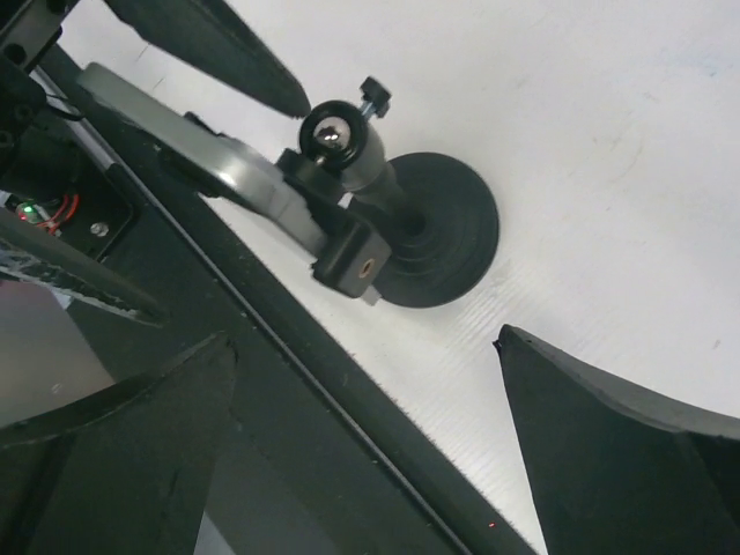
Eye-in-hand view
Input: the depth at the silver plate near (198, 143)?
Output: 12.1 cm
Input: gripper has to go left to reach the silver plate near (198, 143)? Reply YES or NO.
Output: YES
